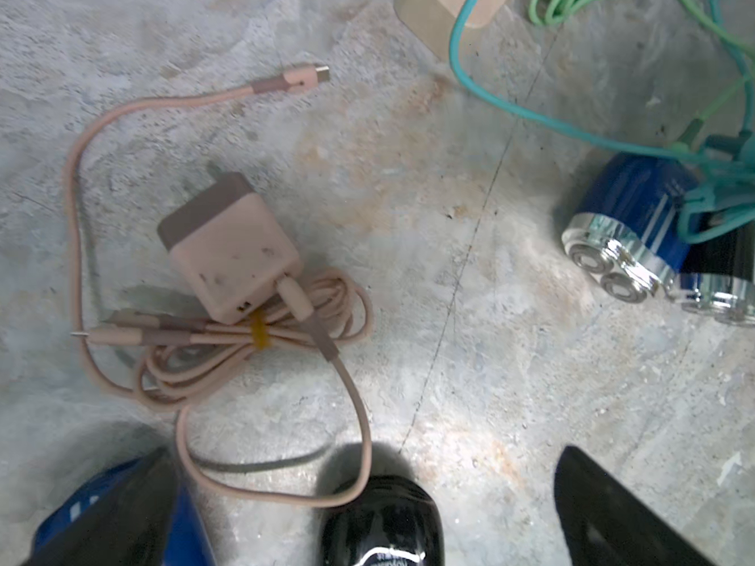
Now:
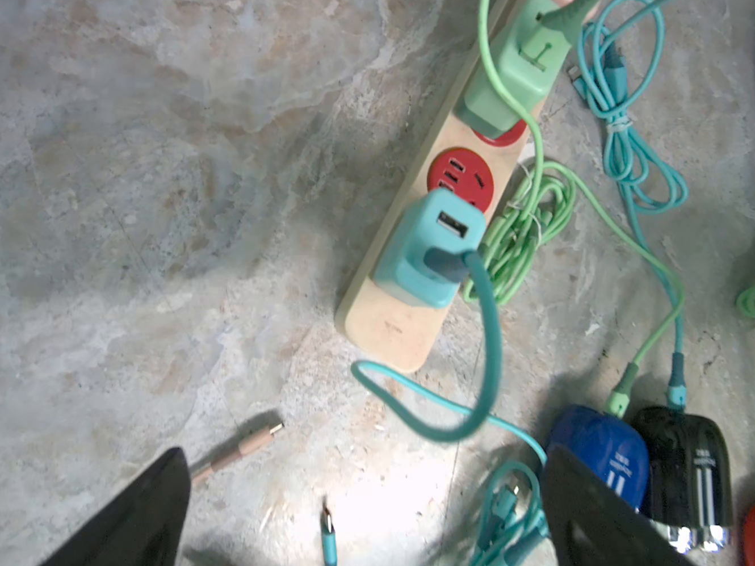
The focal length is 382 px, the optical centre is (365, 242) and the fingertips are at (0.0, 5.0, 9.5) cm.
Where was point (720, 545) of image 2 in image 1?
out of view
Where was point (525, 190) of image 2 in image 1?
out of view
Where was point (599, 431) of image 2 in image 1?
[652, 166]
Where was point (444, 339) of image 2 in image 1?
[500, 58]
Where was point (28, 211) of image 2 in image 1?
out of view
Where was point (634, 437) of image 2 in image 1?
[690, 172]
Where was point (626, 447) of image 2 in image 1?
[680, 174]
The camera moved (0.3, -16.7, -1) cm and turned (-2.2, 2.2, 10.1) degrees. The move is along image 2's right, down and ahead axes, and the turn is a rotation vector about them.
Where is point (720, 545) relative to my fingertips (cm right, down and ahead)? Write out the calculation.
In image 1: out of view, so can't triangulate
Estimated depth: about 21.2 cm
Right of the camera: about 19.9 cm
Down from the camera: about 15.8 cm
From the fingertips = (right, down, depth) - fingertips = (19.9, 15.8, 21.2) - (0.0, 5.0, 9.5) = (19.9, 10.8, 11.7) cm
Between the fingers? no
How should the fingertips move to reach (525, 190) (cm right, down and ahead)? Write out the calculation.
In image 1: out of view, so can't triangulate
Estimated depth: about 22.8 cm
Right of the camera: about 9.6 cm
Down from the camera: about -2.9 cm
From the fingertips = (right, down, depth) - fingertips = (9.6, -2.9, 22.8) - (0.0, 5.0, 9.5) = (9.6, -7.9, 13.3) cm
Between the fingers? no
